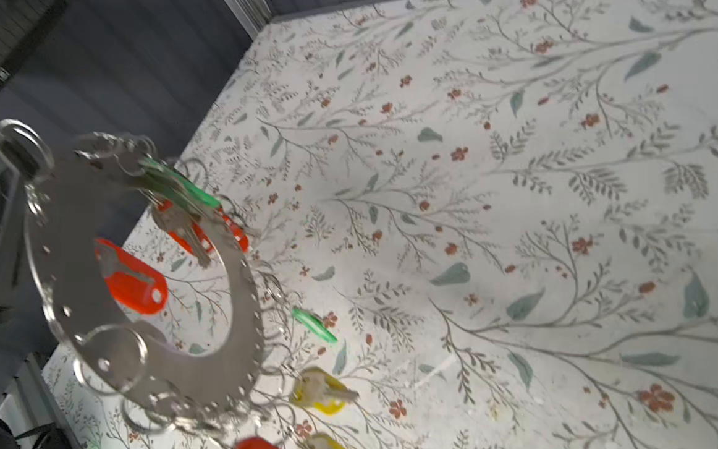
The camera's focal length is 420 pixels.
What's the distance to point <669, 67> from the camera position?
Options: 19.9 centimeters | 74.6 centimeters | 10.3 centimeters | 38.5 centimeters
38.5 centimeters
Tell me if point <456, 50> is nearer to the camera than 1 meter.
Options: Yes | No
Yes
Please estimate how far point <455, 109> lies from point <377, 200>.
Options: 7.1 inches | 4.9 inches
4.9 inches
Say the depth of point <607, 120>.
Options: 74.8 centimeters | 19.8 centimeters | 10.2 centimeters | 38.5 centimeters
38.5 centimeters
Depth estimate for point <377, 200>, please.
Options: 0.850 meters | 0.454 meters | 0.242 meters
0.454 meters
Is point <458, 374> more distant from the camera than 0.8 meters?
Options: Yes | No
No
